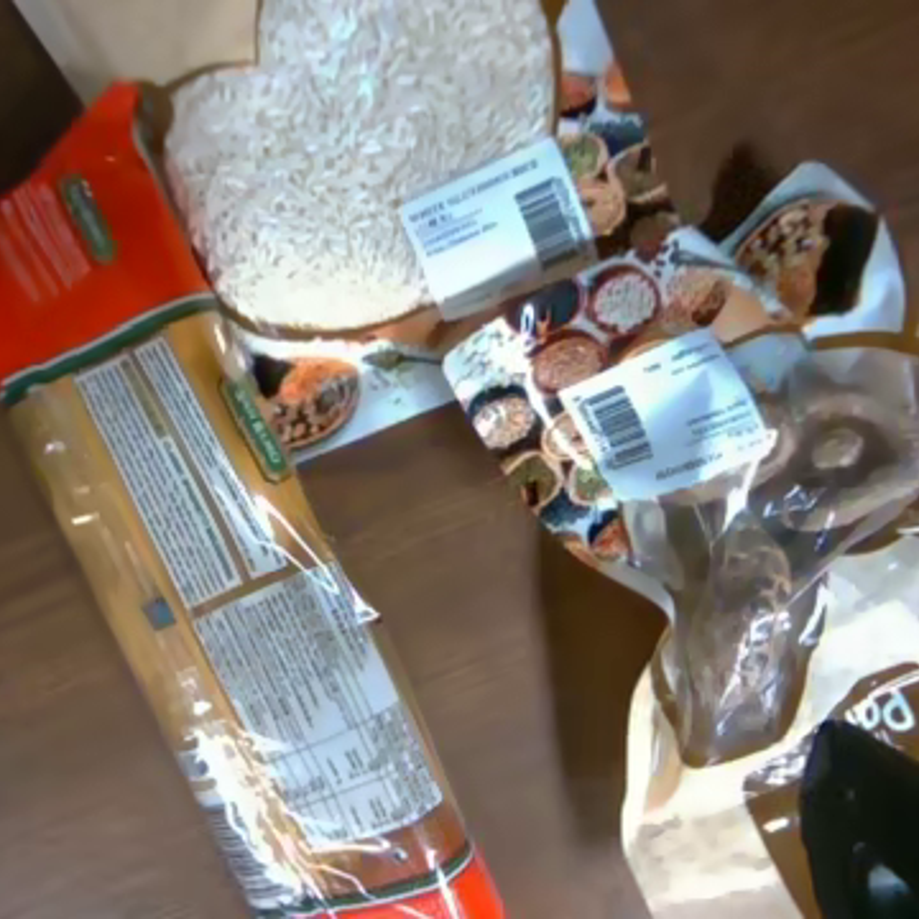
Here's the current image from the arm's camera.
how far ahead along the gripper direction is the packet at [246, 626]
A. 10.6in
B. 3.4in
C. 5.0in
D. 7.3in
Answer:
C
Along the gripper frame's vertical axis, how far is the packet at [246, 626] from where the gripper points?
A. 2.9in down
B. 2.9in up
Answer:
A
